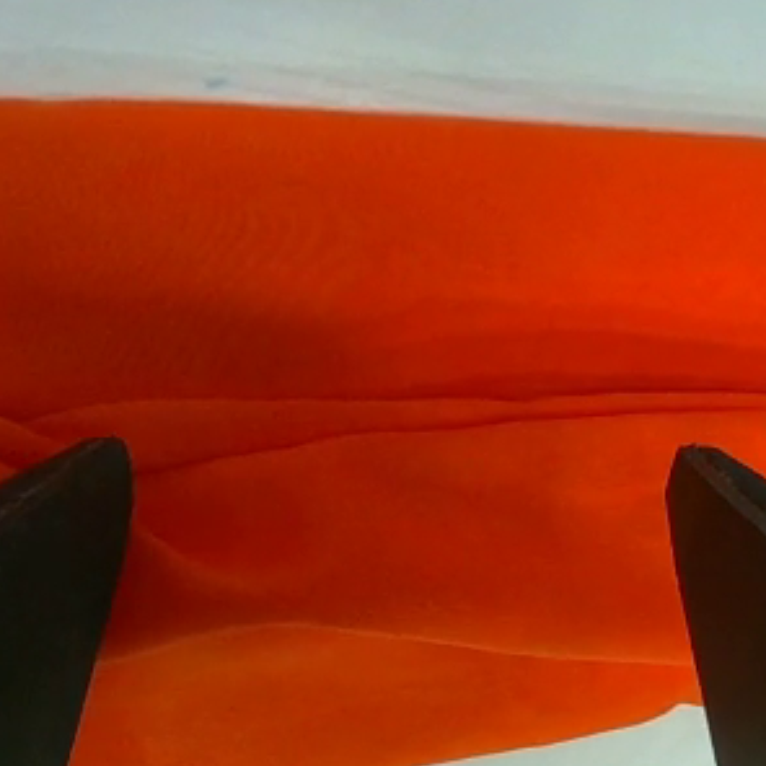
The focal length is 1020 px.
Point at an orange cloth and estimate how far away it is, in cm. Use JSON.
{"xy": [404, 358], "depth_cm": 20.0}
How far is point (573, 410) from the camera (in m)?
0.216
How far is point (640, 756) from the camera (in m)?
0.266
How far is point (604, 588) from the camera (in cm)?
21.4
